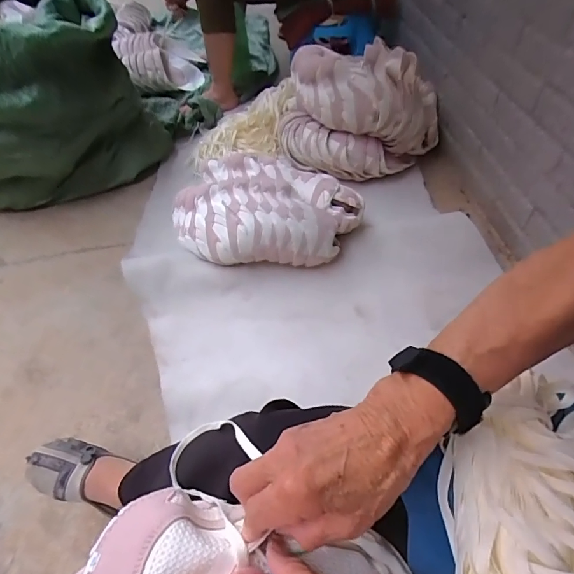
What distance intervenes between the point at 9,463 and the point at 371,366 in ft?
2.264

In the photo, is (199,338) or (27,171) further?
(27,171)

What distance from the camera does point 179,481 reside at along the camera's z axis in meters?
0.440

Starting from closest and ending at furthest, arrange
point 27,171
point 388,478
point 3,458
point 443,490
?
point 388,478, point 443,490, point 3,458, point 27,171

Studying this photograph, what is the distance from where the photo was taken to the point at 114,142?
1260mm

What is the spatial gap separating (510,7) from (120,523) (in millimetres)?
996

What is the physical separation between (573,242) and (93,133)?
124.9cm

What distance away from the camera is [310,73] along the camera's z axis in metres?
1.080

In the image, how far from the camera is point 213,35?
145.7 centimetres

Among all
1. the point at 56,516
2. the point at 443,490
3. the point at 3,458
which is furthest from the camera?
the point at 3,458

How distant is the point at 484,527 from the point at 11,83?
122.4 centimetres

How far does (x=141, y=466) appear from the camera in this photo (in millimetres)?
613

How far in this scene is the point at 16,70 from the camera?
3.138 ft

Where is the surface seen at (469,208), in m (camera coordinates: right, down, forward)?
(0.484, -0.208, 1.099)

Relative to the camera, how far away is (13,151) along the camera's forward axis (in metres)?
1.014

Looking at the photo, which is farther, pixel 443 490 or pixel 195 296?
pixel 195 296

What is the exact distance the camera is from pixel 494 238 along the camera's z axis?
38.73 inches

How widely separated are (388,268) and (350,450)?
2.555ft

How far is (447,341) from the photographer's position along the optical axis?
27.1cm

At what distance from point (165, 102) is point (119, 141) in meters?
0.429

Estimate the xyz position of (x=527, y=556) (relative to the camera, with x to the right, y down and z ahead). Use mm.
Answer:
(150, 169, 260)

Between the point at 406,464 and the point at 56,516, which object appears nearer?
the point at 406,464

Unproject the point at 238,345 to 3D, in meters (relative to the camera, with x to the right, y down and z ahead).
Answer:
(-0.099, 0.122, 0.859)
